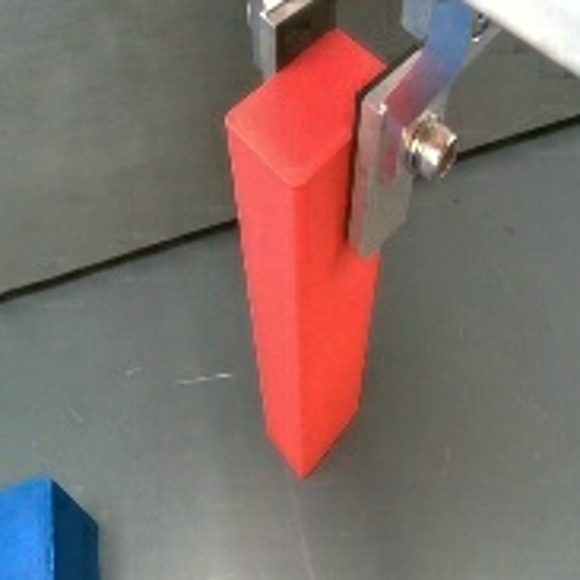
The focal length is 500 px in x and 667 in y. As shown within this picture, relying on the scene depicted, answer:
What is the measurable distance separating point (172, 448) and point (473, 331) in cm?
16.4

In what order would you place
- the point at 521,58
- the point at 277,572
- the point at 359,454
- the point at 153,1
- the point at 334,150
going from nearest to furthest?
the point at 334,150 → the point at 277,572 → the point at 359,454 → the point at 153,1 → the point at 521,58

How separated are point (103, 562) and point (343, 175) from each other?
173 mm

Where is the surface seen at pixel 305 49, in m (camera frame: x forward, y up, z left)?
(0.143, 0.052, -0.005)

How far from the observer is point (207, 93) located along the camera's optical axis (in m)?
0.278

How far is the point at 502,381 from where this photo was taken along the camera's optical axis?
0.833 ft

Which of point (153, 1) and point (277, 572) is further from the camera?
point (153, 1)

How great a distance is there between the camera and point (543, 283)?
0.915 feet

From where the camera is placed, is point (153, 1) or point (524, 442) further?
point (153, 1)

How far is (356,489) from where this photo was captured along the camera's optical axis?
23.2 centimetres

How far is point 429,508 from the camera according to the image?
228 millimetres

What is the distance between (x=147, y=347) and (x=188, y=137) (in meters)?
0.090

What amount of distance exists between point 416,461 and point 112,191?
0.194 meters

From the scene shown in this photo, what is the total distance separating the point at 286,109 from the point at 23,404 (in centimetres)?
19.7

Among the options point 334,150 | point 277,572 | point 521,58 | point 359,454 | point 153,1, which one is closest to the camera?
point 334,150

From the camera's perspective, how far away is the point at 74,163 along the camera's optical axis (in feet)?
0.889

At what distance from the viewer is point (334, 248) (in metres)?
0.152

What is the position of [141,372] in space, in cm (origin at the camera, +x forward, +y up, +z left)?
(26.1, -3.2, 7.8)

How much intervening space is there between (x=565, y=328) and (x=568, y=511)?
0.077 meters

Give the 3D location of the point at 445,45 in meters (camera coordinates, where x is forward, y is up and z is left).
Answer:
(0.098, 0.036, -0.031)

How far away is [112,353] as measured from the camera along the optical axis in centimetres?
26.5

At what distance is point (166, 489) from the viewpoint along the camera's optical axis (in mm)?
235

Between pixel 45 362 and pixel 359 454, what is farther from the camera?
pixel 45 362
